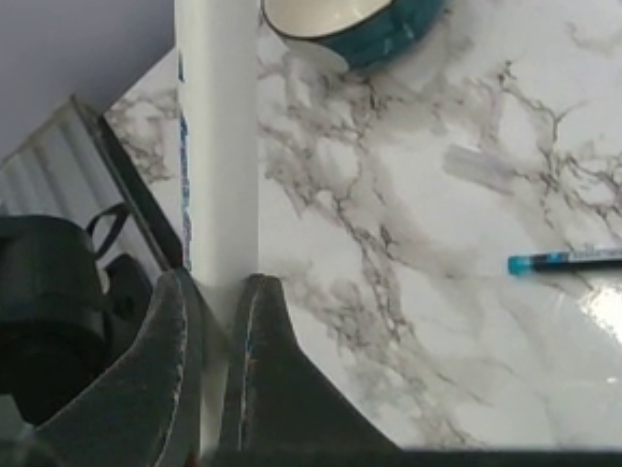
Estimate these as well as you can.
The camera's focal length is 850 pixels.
what depth is pixel (52, 381) at 40.3 cm.
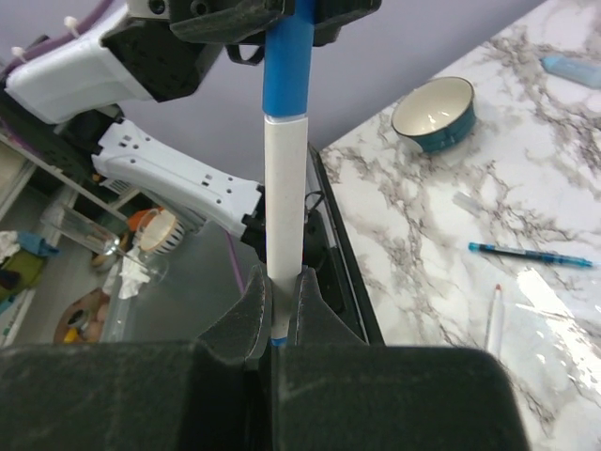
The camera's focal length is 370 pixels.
what depth is pixel (54, 305) at 245.7 cm.
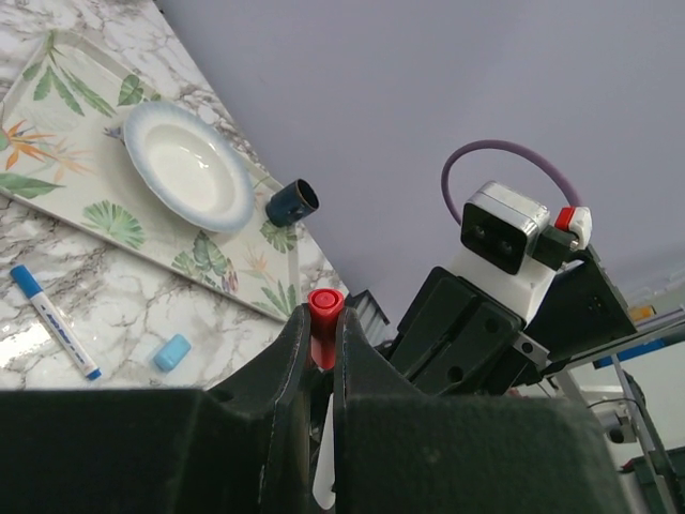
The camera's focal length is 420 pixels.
what depth is pixel (85, 315) at 41.1 cm.
